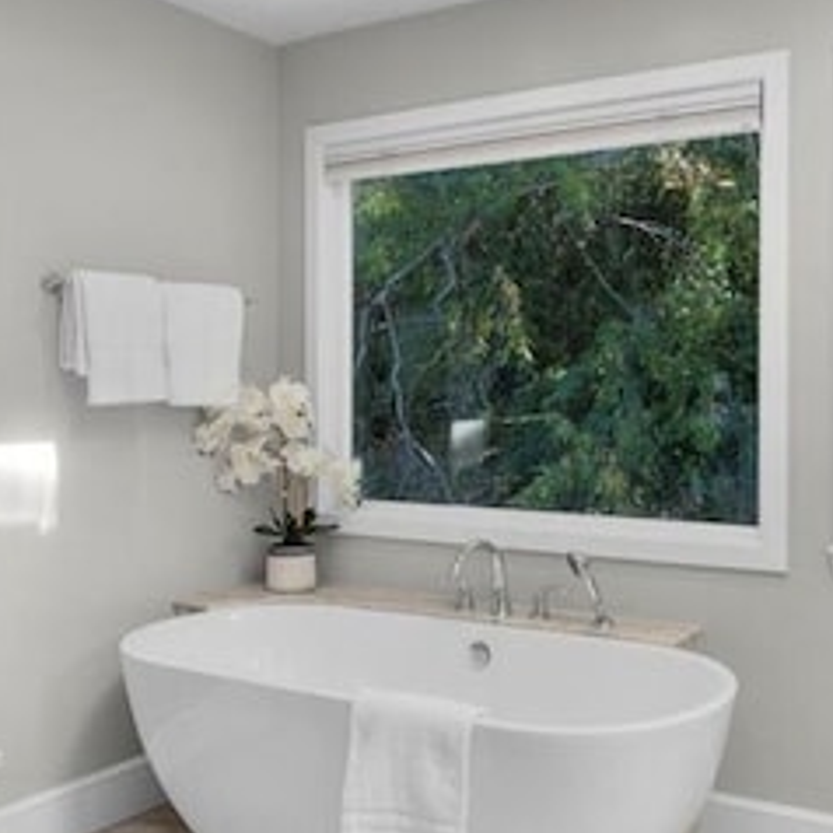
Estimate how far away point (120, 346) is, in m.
3.025
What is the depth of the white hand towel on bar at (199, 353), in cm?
328.5
